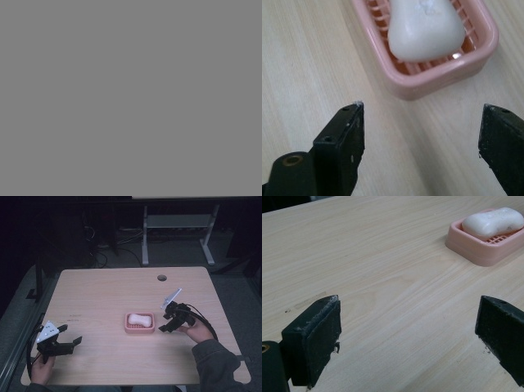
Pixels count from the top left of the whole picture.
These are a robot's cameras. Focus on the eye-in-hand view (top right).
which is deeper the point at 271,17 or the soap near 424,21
It would be the point at 271,17.
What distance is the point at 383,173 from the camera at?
Somewhere near 162 millimetres.
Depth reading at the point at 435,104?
170 millimetres from the camera.
